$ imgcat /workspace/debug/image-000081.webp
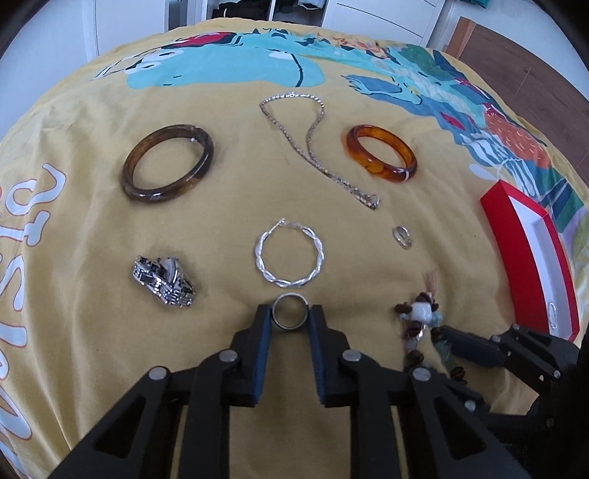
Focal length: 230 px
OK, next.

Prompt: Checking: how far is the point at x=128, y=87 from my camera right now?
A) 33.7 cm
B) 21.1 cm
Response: B

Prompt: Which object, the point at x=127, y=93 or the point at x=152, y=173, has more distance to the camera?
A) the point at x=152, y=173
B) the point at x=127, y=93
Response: B

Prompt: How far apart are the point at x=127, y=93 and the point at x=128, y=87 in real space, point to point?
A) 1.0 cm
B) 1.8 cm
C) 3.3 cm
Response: C

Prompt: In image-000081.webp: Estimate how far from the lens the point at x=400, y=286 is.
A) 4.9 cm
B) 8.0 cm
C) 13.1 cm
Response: C

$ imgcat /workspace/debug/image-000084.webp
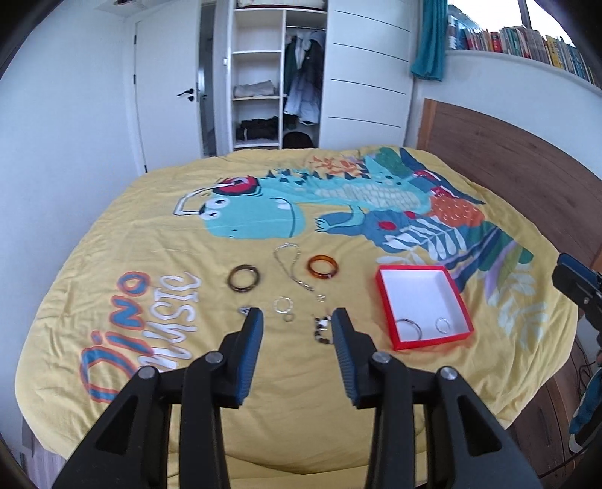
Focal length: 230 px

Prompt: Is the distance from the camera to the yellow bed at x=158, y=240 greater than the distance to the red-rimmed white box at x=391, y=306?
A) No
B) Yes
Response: B

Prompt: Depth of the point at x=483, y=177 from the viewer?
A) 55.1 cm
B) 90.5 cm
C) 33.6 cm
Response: B

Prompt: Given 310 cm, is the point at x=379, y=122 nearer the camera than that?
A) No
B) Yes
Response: B

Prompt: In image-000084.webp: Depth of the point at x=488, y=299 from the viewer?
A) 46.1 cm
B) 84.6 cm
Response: A

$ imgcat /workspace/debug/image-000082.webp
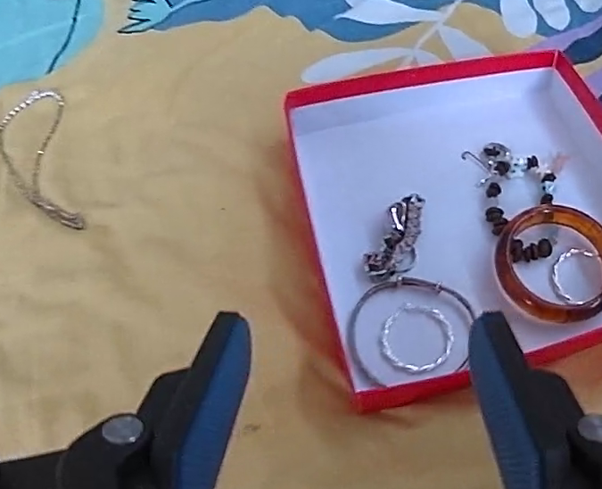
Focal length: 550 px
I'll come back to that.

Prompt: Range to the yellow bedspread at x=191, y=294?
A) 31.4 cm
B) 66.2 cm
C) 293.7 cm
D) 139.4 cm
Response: A

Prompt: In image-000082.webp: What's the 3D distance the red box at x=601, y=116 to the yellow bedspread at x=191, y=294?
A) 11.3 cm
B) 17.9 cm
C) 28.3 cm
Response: C

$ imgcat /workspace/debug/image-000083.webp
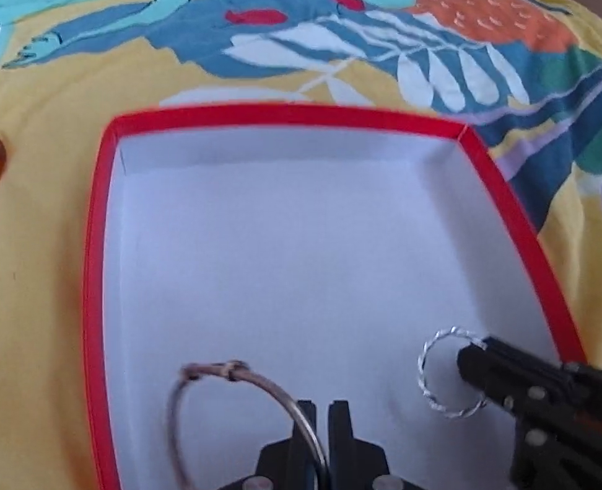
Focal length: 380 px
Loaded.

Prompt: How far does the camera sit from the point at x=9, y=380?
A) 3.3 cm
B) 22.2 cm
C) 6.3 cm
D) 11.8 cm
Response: D

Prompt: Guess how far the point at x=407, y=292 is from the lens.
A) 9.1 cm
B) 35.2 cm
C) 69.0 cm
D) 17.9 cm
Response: D

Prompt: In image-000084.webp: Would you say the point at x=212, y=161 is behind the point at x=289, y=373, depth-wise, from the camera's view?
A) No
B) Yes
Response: B

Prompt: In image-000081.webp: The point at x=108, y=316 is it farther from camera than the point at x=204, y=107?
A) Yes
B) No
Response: B

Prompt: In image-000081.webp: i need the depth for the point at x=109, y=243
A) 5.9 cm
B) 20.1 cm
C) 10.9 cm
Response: C

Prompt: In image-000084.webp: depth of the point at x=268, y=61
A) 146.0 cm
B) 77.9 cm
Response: A

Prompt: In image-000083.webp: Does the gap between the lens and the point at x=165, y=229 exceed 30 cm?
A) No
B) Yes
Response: A

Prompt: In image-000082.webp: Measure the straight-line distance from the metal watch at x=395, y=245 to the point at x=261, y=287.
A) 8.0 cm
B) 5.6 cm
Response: A

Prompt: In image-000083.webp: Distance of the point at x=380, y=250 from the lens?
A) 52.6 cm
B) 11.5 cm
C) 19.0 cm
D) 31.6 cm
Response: C

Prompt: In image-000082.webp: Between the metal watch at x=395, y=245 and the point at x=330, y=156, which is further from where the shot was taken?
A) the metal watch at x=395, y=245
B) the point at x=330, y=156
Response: B

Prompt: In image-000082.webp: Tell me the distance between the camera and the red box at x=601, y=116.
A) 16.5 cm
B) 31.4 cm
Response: B

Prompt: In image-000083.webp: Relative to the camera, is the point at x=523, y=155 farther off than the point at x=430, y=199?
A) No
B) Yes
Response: B

